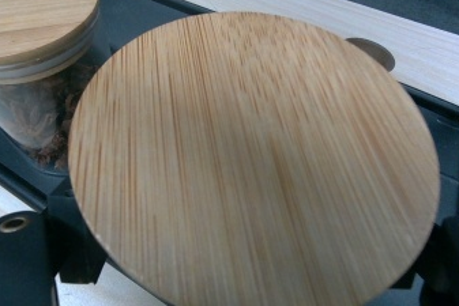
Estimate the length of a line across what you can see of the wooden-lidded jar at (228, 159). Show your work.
Physical size ≈ 8.5 cm
Edge pixels: (68, 159), (437, 159)
Apparent size = 437 - 68 = 369 px
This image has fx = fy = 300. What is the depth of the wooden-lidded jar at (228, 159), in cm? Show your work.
Depth = focal length × physical size / apparent size = 300 × 8.5 / 369 = 6.9 cm
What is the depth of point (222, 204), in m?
0.06
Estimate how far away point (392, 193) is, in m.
0.06
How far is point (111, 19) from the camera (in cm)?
25.2
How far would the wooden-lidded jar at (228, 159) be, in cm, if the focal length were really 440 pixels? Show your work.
Depth = focal length × physical size / apparent size = 440 × 8.5 / 369 = 10.1 cm
